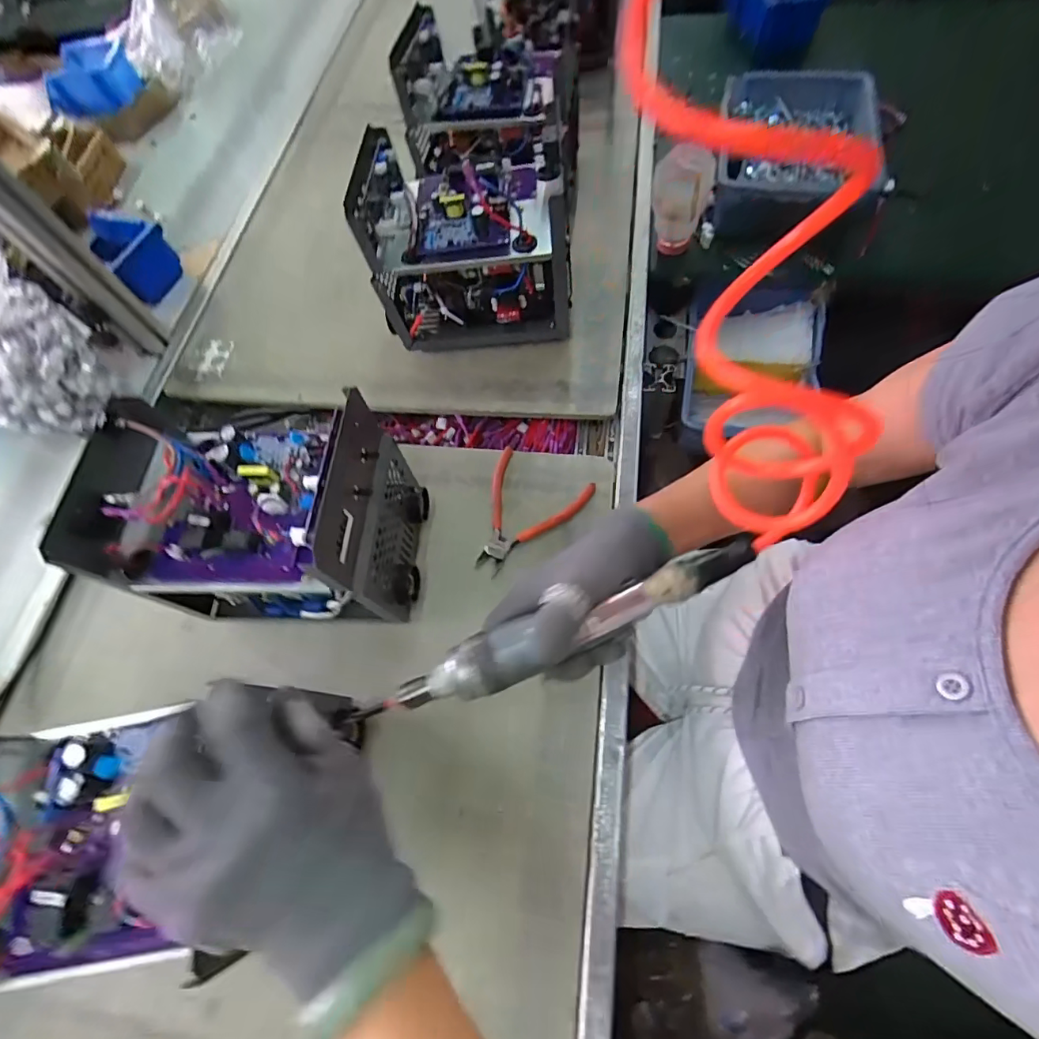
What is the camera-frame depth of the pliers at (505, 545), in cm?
53.1
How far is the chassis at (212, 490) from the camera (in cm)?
44.9
